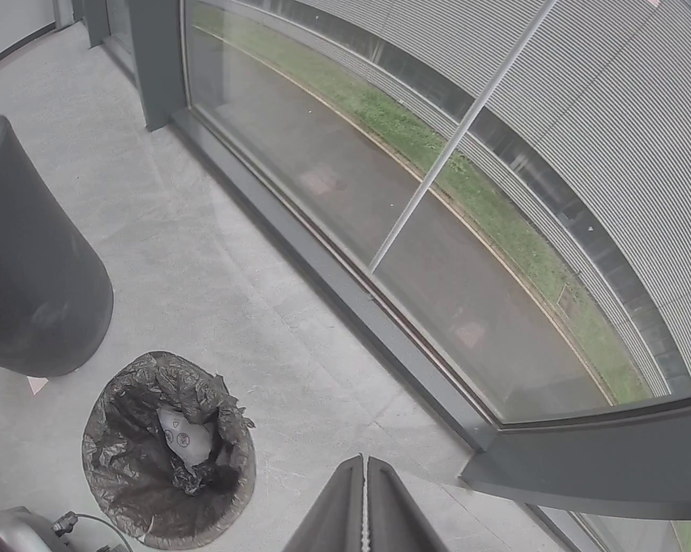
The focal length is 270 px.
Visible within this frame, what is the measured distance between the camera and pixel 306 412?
53.5cm

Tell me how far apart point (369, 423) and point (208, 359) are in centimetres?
37.7

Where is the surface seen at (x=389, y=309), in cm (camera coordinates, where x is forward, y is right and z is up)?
(65.0, 10.4, -7.9)

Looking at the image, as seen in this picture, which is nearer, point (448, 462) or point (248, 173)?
point (448, 462)

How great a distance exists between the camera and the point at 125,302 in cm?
54.8

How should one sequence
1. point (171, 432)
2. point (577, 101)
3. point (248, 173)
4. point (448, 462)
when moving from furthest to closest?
point (248, 173), point (448, 462), point (171, 432), point (577, 101)

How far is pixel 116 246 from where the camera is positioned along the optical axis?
1.991ft

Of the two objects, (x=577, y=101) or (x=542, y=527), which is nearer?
(x=577, y=101)

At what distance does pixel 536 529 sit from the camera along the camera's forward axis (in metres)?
0.482

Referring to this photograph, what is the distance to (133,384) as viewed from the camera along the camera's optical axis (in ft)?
0.943

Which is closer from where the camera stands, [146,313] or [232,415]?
[232,415]

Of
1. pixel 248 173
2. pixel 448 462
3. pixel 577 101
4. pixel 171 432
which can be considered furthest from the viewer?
pixel 248 173

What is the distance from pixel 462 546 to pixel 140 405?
2.510 feet

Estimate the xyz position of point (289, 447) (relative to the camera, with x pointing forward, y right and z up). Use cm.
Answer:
(49.6, -12.1, -34.7)

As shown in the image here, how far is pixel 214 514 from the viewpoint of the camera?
0.249 meters

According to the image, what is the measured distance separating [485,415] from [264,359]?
54.4cm

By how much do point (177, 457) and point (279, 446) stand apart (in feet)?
0.663

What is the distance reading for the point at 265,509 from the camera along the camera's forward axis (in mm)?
424

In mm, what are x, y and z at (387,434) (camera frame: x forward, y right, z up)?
(547, 93, -352)

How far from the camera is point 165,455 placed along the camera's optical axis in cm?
36.2

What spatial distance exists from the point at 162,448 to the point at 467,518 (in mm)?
699

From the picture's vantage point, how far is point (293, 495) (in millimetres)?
451

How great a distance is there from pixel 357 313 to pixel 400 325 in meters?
0.108
